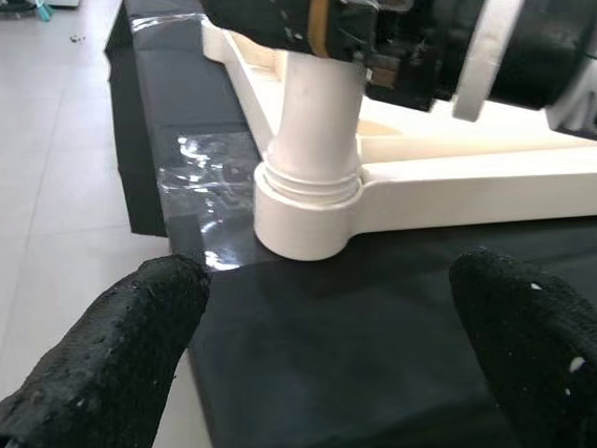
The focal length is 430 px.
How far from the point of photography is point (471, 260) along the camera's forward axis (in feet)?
0.311

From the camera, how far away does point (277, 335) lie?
215mm

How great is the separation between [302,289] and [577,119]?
0.151 m

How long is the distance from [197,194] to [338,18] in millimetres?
172

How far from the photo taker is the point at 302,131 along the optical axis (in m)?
0.213

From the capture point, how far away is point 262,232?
0.832 ft

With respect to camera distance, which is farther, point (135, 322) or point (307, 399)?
point (307, 399)

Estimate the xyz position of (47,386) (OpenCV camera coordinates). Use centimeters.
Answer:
(-3.4, 2.2, 5.6)

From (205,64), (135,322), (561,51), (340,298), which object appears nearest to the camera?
(135,322)

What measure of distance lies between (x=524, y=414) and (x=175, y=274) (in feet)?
0.229

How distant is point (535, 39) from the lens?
0.422 ft

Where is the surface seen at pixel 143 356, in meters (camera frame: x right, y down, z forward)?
(-0.026, 0.022, 0.070)

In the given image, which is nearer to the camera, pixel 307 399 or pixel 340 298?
pixel 307 399

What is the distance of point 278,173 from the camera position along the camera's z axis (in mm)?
230

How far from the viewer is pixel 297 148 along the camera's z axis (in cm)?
22.0

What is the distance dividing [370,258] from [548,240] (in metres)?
0.130

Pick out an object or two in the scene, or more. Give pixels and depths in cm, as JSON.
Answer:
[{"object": "round corner socket", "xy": [305, 215], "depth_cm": 23.5}]

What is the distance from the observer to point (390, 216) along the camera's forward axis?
264 mm
